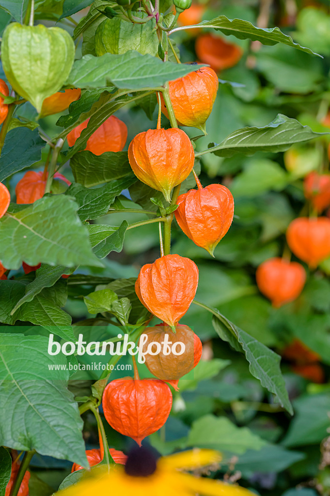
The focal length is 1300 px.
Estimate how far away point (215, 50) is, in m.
2.212
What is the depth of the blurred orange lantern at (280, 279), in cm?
208.2
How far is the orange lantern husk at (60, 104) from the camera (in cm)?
89.4
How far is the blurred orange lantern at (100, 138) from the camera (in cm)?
94.3
